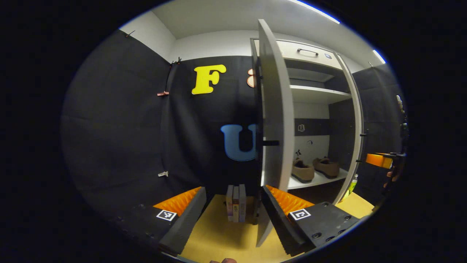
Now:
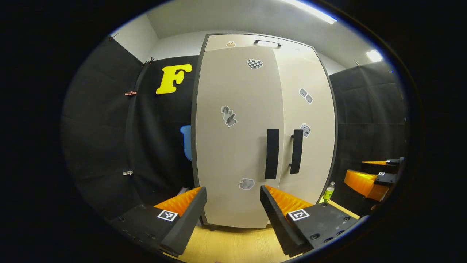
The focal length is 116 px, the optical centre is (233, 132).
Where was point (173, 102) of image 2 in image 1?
[211, 103]
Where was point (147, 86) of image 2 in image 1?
[180, 86]
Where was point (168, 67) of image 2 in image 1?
[201, 67]
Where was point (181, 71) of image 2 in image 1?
[216, 71]
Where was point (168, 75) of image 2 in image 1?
[202, 75]
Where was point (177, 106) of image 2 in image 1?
[215, 106]
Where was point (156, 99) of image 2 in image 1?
[192, 99]
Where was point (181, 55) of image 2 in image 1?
[211, 55]
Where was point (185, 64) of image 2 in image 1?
[218, 64]
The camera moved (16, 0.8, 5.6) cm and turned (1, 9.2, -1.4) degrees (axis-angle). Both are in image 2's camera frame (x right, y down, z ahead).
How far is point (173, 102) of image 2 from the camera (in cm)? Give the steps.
Same point in image 1: (211, 103)
Lens distortion: too large to triangulate
Depth by eye ≈ 78.7 cm
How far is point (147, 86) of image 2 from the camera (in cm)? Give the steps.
Same point in image 1: (180, 86)
Lens distortion: too large to triangulate
Depth by eye ≈ 70.6 cm
